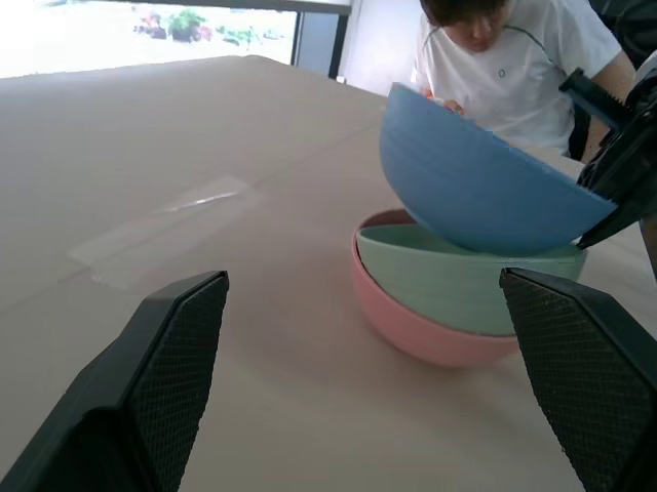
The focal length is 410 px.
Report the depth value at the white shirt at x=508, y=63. From where the picture was taken, the white shirt at x=508, y=63 is about 88.2 cm away.
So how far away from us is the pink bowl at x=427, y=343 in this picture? The pink bowl at x=427, y=343 lies at roughly 22.0 cm from the camera.
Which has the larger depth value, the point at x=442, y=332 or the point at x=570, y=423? Between the point at x=442, y=332 and the point at x=570, y=423, the greater distance from the camera belongs to the point at x=442, y=332.
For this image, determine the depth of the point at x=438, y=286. In camera coordinates, the point at x=438, y=286 has a depth of 19.9 cm.
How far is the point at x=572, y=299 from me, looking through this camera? The distance between the lens and the point at x=572, y=299 is 7.5 cm.
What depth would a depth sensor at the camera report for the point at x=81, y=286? In camera coordinates, the point at x=81, y=286 has a depth of 25.8 cm.
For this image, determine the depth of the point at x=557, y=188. From where the picture was taken, the point at x=557, y=188 is about 17.6 cm away.
